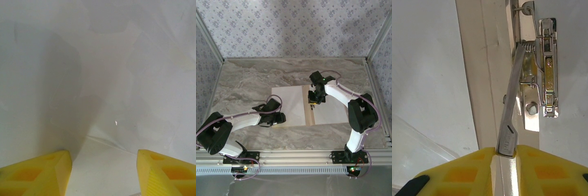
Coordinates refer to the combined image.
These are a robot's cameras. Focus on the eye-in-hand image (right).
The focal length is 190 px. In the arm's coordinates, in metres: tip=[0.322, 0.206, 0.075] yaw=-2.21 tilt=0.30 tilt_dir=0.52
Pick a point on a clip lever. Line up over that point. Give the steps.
Clip lever: pixel (513, 99)
Going straight down, the gripper lands at: (506, 154)
Error right in the image ≈ 0.000 m
Error up in the image ≈ 0.022 m
Image right, in the arm's axes = (cos(yaw), sin(yaw)) = (cos(-2.21), sin(-2.21)) = (-0.597, -0.803)
Image up, in the arm's axes = (-sin(yaw), cos(yaw)) = (0.803, -0.597)
Move = error right × image right + error up × image up = 0.000 × (-0.597, -0.803) + 0.022 × (0.803, -0.597) = (0.018, -0.013) m
New position = tip + move = (0.322, 0.206) + (0.018, -0.013) = (0.340, 0.193) m
Distance to move = √(0.018² + (-0.013)²) = 0.022 m
Already lined up (within 0.02 m)? 0.022 ≥ 0.02, so no
